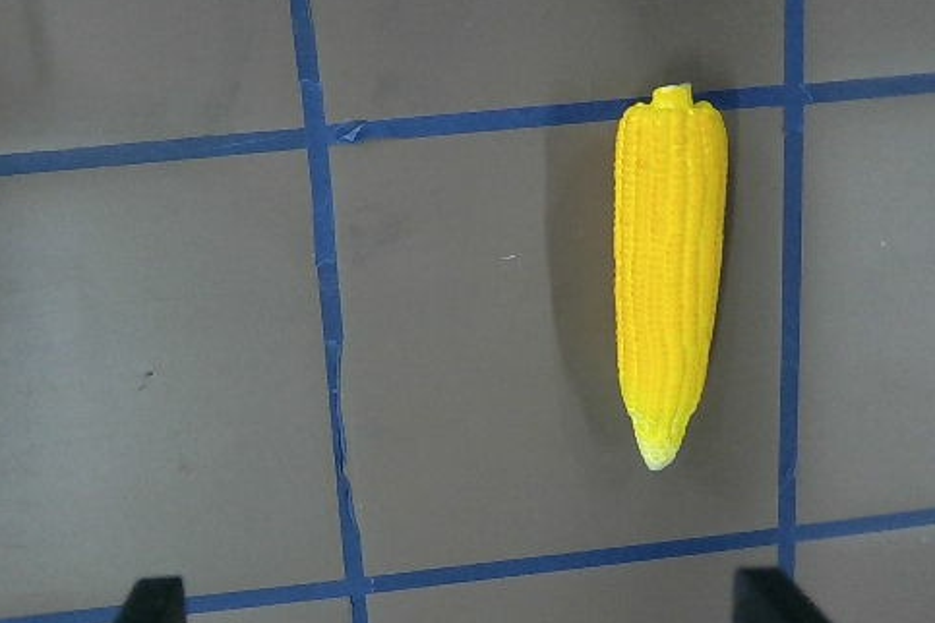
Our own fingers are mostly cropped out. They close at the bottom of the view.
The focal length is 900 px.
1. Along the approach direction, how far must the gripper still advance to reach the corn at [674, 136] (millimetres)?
254 mm.
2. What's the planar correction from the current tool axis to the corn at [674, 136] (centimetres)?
11.4 cm to the right, then 9.2 cm up.
